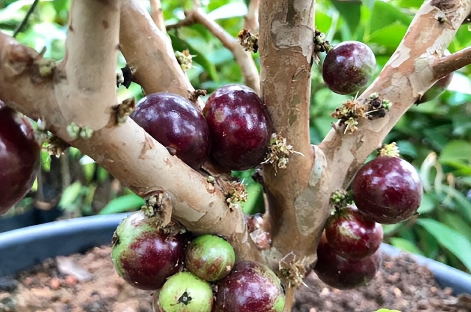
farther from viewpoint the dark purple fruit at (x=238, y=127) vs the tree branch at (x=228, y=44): tree branch
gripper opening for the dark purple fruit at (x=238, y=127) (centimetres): 2
